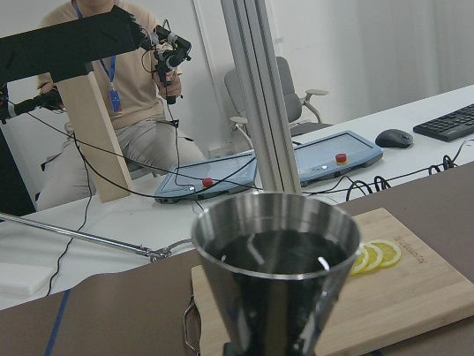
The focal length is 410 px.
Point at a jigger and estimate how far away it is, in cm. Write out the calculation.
Location: (271, 307)
Edges: (206, 274), (348, 274)
Size in the image = 348 - 206 = 142 px
Real size ≈ 7.1 cm
Depth = focal length * real size / size in the image = 410 * 7.1 / 142 = 20.5 cm
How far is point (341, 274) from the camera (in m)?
0.196
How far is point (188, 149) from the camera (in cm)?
150.8
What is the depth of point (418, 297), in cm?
48.2
